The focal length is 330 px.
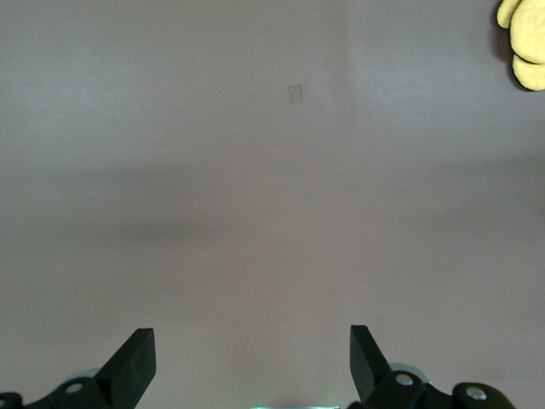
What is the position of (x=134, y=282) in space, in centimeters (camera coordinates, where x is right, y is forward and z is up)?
(-26.5, 61.8, -14.0)

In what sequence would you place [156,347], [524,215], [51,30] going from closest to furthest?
[51,30] → [524,215] → [156,347]

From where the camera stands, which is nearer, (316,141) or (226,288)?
(316,141)

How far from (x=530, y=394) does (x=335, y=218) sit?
0.580 m

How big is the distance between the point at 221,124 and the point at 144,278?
0.319m

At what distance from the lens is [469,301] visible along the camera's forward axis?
2.089ft

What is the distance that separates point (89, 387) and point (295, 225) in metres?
0.498

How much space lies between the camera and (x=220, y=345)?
0.657 meters

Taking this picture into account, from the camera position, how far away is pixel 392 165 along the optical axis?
568 mm

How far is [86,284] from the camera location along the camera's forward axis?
2.029ft

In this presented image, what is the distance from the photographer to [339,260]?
2.006 feet

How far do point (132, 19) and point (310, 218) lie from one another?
1.408ft

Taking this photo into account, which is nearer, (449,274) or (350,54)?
(350,54)

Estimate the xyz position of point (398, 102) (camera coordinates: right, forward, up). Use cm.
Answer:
(20.2, 54.0, 17.4)

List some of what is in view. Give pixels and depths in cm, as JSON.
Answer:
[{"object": "mitt", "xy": [524, 43], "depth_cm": 49.0}]

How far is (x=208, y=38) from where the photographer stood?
0.514 m

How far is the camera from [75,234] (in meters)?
0.593

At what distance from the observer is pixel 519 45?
49.2cm
